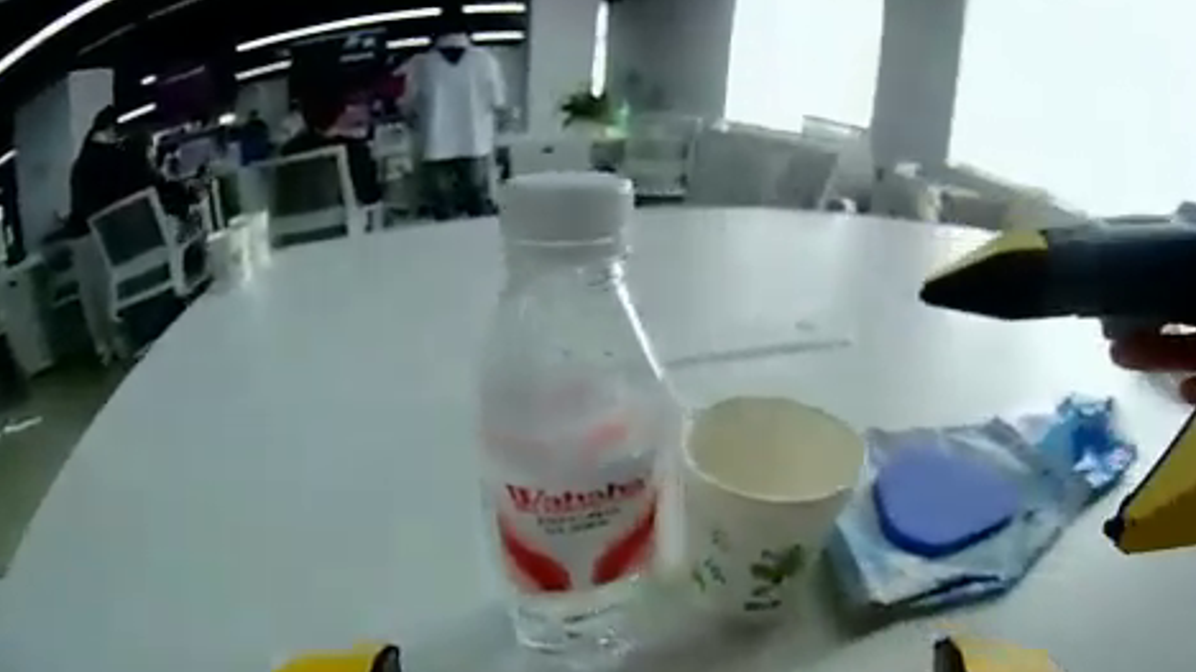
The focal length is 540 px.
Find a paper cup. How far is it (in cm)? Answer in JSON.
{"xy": [770, 466], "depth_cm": 22.8}
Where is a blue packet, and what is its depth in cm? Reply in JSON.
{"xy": [1066, 456], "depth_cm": 29.7}
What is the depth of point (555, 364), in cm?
12.5
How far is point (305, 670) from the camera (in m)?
0.082
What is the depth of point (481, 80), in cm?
209.4
